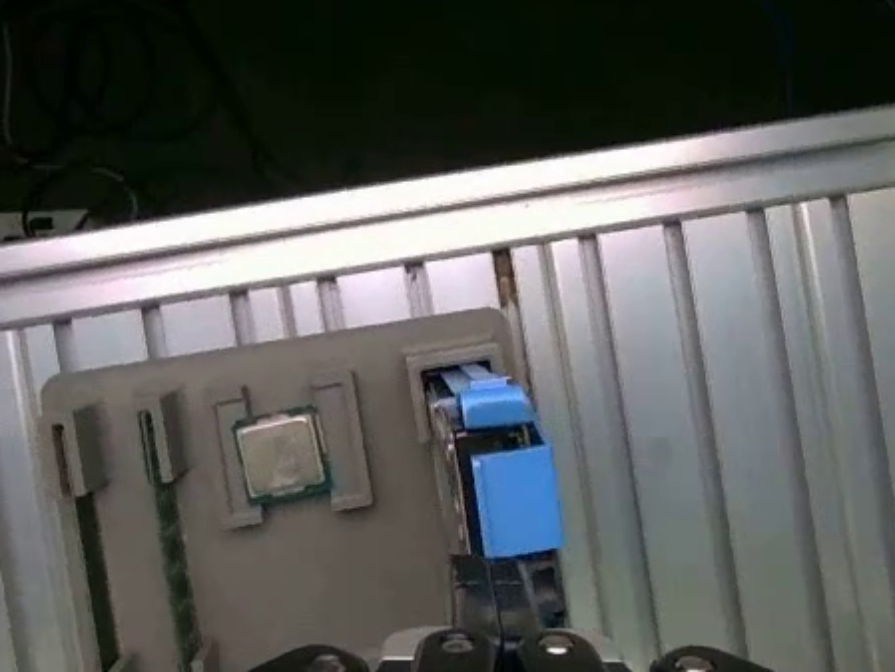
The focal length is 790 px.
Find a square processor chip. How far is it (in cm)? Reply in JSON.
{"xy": [282, 453], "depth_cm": 33.3}
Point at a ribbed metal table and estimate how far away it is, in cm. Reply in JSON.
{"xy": [804, 377], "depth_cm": 36.3}
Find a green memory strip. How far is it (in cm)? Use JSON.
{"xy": [172, 549], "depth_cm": 32.7}
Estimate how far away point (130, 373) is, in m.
0.343
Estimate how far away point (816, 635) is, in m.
0.362
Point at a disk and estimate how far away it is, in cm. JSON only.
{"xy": [511, 485], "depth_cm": 19.8}
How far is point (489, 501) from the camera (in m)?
0.197
